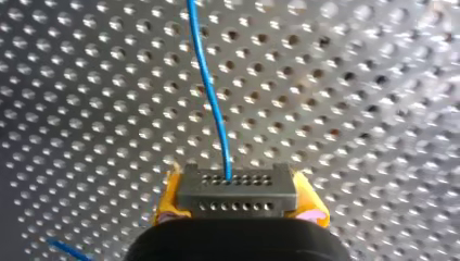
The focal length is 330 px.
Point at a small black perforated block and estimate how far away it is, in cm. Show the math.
Position in the image: (259, 195)
Edges: (177, 191), (295, 191)
Span in the image = 295 − 177 = 118 px
Actual span ≈ 4.3 cm
Distance = focal length × actual span / span in the image = 330 × 4.3 / 118 = 12.0 cm
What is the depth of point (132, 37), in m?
0.23
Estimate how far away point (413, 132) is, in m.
0.22
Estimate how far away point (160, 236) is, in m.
0.08
